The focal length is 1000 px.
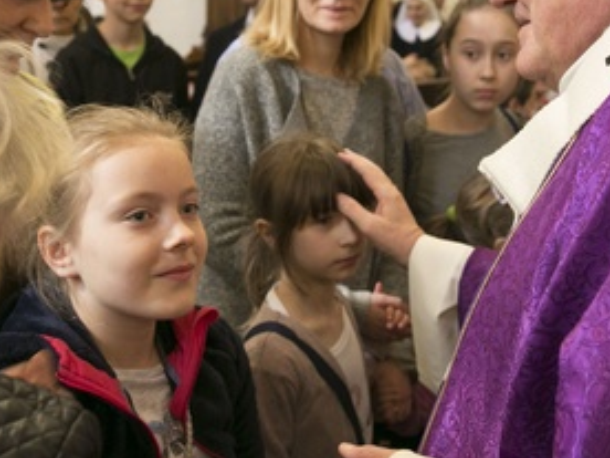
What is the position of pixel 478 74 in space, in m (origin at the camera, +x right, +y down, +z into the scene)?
(0.48, -0.43, 2.81)

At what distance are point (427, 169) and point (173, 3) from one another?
477 cm

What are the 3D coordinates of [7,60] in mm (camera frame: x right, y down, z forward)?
(-368, -208, 1210)

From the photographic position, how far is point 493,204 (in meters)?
2.38

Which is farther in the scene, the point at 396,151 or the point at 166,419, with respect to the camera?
the point at 396,151

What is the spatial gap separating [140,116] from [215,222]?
0.77 meters

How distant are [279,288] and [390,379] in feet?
1.32

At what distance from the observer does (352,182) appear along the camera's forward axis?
210 cm

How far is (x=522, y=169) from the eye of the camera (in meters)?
1.51

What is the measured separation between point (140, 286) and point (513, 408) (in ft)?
1.74

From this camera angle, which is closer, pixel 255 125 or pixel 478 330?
pixel 478 330

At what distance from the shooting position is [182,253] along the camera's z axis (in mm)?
1420

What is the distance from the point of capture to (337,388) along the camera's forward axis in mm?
1907

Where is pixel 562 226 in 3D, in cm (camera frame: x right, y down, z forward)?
(31, 0, 123)

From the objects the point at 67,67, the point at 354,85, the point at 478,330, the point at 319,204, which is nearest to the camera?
the point at 478,330

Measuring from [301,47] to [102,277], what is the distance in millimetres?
1257

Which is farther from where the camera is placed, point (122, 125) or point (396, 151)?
point (396, 151)

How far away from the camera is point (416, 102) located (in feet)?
9.69

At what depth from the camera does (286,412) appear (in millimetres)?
1834

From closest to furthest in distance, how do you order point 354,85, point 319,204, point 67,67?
point 319,204, point 354,85, point 67,67

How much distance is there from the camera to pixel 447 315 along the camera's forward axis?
6.20 ft

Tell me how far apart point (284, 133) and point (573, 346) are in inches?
48.0

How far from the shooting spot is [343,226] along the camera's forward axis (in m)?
2.03
